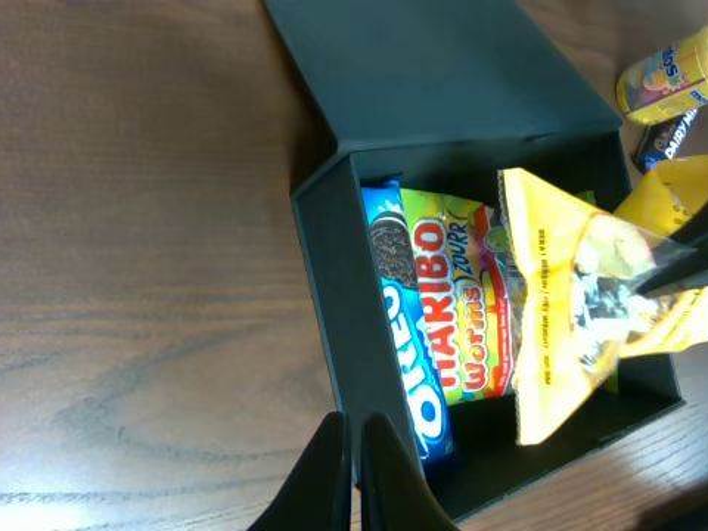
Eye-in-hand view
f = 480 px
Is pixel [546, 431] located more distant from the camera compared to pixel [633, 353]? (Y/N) N
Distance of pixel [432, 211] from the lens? 314 mm
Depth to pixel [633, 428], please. 279 mm
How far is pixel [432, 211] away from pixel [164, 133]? 169 mm
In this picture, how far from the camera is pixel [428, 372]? 269 mm
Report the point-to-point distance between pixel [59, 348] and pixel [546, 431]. 228 mm
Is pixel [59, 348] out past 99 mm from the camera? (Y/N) Y
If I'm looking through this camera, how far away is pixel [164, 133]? 265 mm
